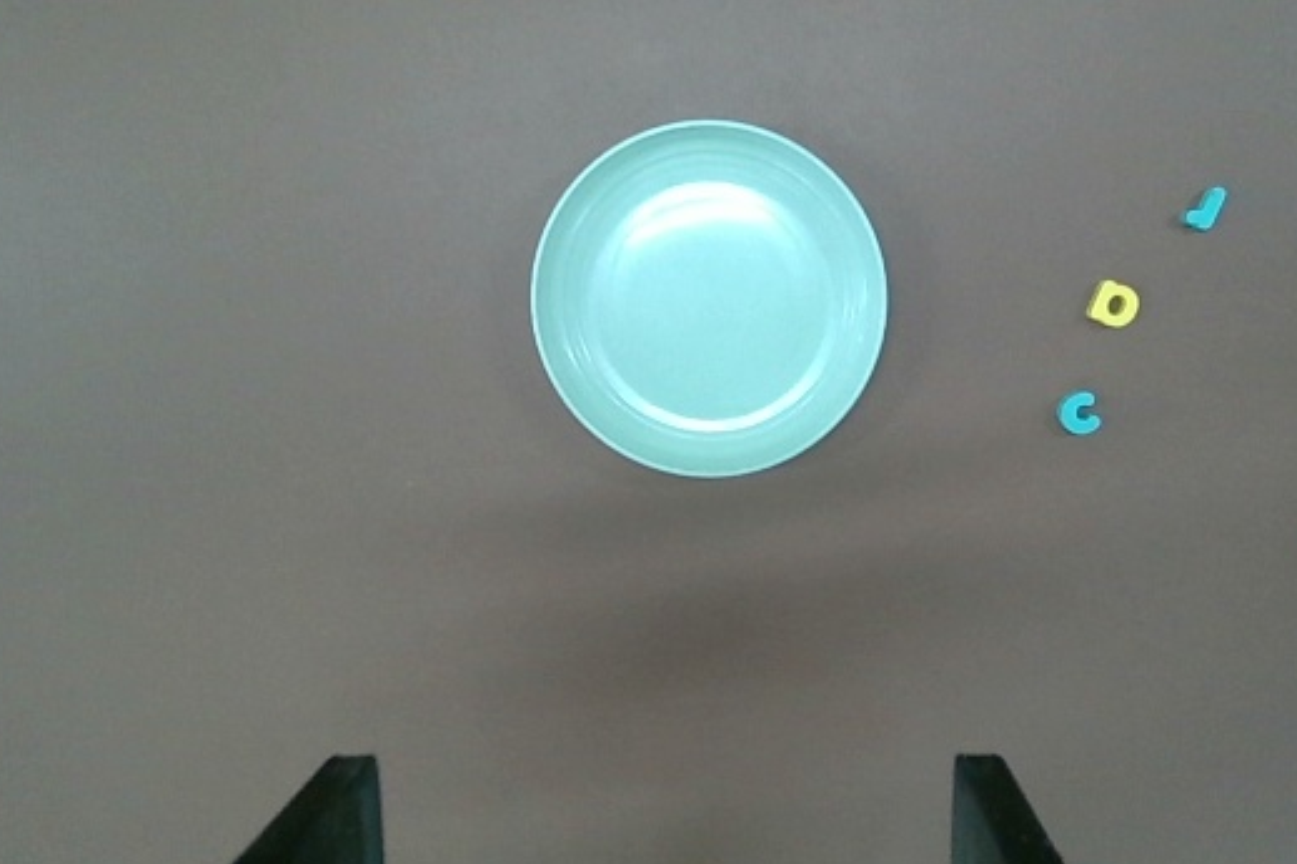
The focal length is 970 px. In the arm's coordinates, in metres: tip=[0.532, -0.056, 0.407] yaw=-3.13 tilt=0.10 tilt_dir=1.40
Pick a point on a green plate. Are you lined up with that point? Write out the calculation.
Green plate: at (709, 266)
Spot straight below the gripper: (725, 388)
Gap right in the image ≈ -0.007 m
Gap up in the image ≈ 0.070 m
Image right, in the arm's axes = (cos(yaw), sin(yaw)) = (cos(-3.13), sin(-3.13)) = (-1.000, -0.012)
Image up, in the arm's axes = (-sin(yaw), cos(yaw)) = (0.012, -1.000)
Move = gap right × image right + gap up × image up = -0.007 × (-1.000, -0.012) + 0.070 × (0.012, -1.000) = (0.008, -0.070) m
Goal = tip + move = (0.532, -0.056) + (0.008, -0.070) = (0.540, -0.126) m
Length of the move = √(0.008² + (-0.070)²) = 0.070 m
Lined up (within 0.02 m)? 0.070 ≥ 0.02, so no
